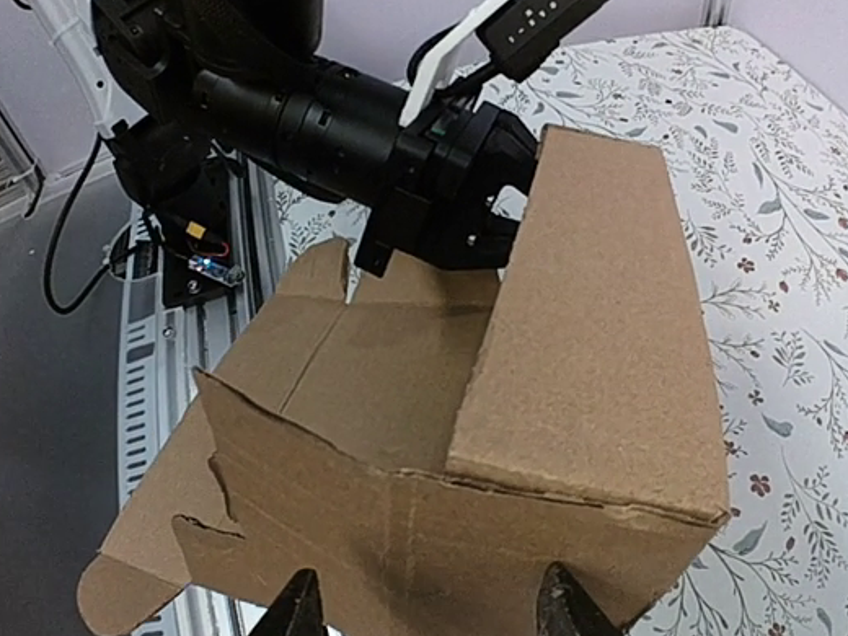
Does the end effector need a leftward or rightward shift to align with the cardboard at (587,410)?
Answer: Right.
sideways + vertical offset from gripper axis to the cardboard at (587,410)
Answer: 2.9 cm right; 3.0 cm up.
